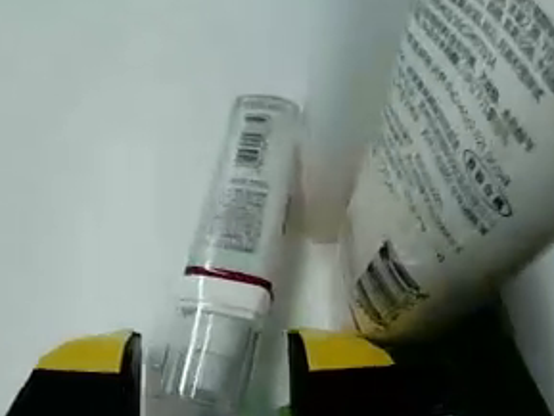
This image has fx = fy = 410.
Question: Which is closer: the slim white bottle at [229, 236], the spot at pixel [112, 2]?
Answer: The slim white bottle at [229, 236].

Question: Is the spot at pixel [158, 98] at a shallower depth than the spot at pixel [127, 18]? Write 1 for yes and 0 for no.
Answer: 1

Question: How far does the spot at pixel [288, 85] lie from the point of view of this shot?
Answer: 20.9 centimetres.

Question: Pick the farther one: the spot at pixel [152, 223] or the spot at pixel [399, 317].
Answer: The spot at pixel [152, 223].

